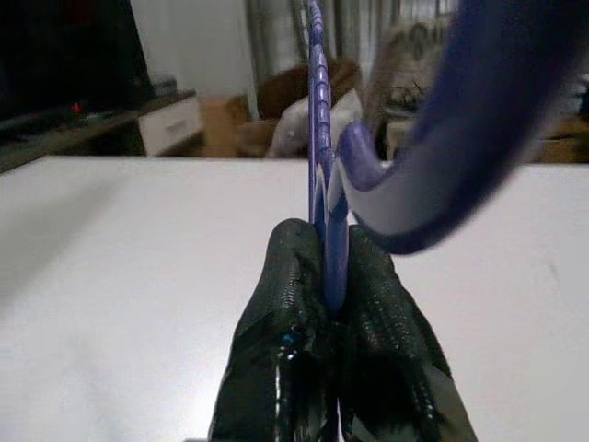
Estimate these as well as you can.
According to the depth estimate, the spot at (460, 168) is 5.3 centimetres from the camera.
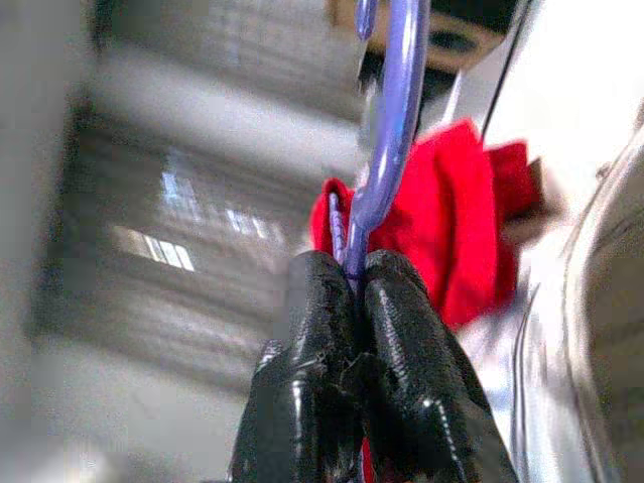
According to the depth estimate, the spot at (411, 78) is 6.6 centimetres from the camera.
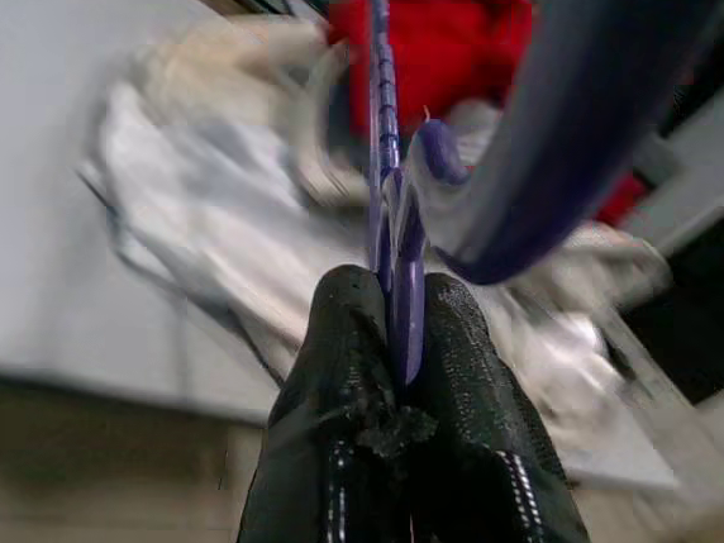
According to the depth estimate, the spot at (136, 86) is 32.6 centimetres from the camera.
